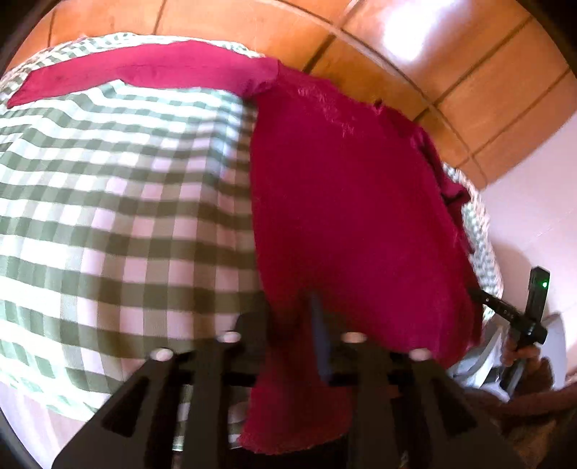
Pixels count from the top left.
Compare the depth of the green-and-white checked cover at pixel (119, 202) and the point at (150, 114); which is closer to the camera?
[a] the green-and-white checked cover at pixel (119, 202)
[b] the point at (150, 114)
a
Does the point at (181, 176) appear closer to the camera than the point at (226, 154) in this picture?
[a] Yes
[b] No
a
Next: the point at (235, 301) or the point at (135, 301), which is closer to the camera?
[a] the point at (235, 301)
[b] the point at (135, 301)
b
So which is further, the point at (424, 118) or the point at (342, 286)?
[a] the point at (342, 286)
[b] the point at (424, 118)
b
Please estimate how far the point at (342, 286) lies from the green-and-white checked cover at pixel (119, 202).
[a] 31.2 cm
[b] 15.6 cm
b
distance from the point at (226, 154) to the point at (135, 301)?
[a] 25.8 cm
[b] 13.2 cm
b
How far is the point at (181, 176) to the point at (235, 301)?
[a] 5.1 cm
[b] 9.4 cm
b
